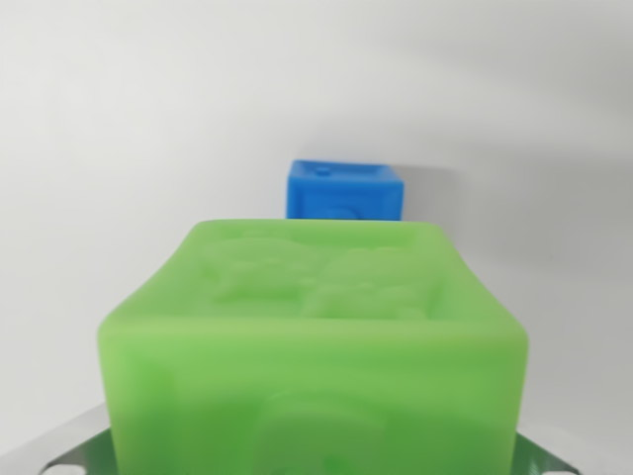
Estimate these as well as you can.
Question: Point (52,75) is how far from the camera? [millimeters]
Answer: 263 mm

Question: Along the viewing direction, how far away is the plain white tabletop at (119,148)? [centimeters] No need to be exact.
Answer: 27 cm

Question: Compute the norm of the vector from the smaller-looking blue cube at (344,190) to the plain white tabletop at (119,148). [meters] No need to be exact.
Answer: 0.13 m

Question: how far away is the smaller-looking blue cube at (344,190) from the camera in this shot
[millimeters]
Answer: 229 mm

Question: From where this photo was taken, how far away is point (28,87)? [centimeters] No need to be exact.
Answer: 26 cm

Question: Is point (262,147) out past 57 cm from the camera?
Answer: Nope

